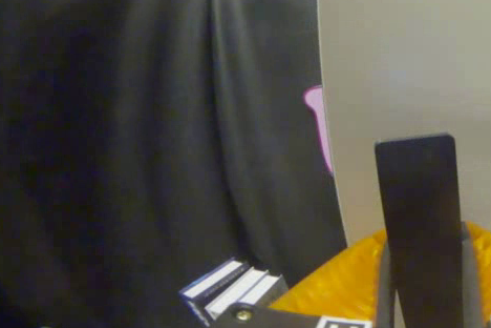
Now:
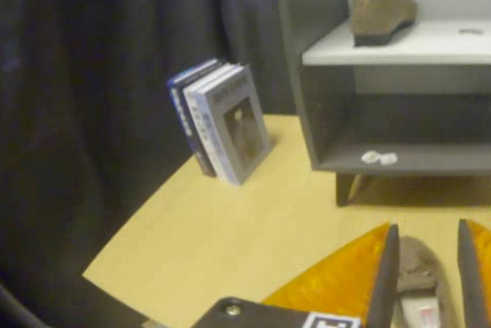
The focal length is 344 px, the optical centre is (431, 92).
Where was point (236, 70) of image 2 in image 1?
[269, 282]
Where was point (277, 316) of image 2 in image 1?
on the gripper
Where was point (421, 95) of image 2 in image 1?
out of view
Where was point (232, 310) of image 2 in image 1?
on the gripper
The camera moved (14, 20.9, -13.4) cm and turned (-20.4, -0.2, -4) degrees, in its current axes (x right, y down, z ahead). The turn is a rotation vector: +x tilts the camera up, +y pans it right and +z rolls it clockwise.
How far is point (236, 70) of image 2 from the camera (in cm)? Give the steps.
Same point in image 1: (269, 282)
Lens distortion: too large to triangulate
Depth ≈ 65.4 cm
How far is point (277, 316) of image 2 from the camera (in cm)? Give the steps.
Same point in image 1: it moves with the camera, so can't triangulate
Depth ≈ 6.5 cm
